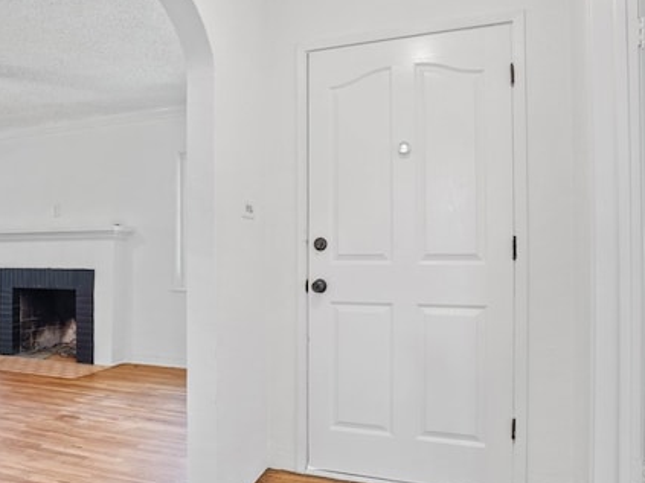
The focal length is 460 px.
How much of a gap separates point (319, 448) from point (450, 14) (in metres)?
2.06

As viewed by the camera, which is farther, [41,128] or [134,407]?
[41,128]

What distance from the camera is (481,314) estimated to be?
2015 millimetres

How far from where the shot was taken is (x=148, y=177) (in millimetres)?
4628

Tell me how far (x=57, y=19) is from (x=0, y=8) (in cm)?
29

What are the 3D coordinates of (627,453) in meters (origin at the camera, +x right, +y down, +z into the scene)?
(1.04, 0.73, 1.63)

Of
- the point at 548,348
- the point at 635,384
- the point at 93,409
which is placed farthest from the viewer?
the point at 93,409

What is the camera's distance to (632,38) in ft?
5.52

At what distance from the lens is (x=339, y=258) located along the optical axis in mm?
2170

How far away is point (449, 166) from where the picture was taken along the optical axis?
2.07 meters

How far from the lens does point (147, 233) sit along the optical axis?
4.63 meters

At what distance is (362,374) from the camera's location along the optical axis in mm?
2126

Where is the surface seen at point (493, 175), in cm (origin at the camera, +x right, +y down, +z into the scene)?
(72, -28, 202)

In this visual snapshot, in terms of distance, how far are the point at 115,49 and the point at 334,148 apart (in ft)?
6.74

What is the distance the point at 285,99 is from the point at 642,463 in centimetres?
204

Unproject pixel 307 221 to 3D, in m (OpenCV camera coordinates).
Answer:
(-0.08, -0.09, 2.21)

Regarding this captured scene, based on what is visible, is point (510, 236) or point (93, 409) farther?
point (93, 409)

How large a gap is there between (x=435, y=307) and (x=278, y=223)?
32.5 inches

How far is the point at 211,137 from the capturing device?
1.76 m

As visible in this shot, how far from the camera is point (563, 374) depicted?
192cm

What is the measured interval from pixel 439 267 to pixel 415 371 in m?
0.48

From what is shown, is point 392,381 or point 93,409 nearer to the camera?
point 392,381

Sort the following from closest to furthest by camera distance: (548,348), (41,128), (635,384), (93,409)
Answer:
(635,384) → (548,348) → (93,409) → (41,128)
